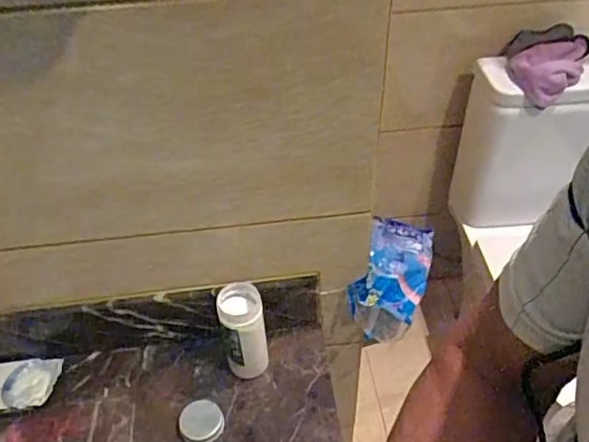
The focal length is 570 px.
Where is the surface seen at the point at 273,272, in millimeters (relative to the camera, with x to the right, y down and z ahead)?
(-29, 72, 796)

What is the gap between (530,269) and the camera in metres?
0.366

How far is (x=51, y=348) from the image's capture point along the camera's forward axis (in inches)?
32.85

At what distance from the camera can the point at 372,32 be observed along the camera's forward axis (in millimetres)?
605

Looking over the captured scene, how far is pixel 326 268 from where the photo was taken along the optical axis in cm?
80.9

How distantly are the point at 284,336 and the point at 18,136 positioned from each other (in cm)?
46.2

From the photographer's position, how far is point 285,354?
839mm

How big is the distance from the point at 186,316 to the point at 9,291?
0.784ft

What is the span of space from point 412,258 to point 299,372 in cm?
27.0

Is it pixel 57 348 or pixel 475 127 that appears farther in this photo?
pixel 475 127

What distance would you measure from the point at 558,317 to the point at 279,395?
0.524 meters

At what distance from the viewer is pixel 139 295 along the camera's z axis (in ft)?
2.597

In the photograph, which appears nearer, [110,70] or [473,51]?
[110,70]

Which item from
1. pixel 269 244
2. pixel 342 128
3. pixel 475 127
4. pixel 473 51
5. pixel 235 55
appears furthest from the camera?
pixel 475 127

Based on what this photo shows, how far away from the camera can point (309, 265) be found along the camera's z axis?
2.628 feet

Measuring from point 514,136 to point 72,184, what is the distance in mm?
1010

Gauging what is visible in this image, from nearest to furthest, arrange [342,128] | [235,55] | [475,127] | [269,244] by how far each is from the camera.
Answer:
[235,55] → [342,128] → [269,244] → [475,127]

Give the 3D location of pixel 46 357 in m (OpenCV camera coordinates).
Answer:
(-0.365, 0.201, 0.838)

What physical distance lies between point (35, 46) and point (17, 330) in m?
0.445

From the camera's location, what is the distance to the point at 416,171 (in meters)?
1.541

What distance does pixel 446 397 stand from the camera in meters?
0.403

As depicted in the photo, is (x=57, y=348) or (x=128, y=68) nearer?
(x=128, y=68)

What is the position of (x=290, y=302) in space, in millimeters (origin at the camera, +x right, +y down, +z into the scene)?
(-7, 120, 840)
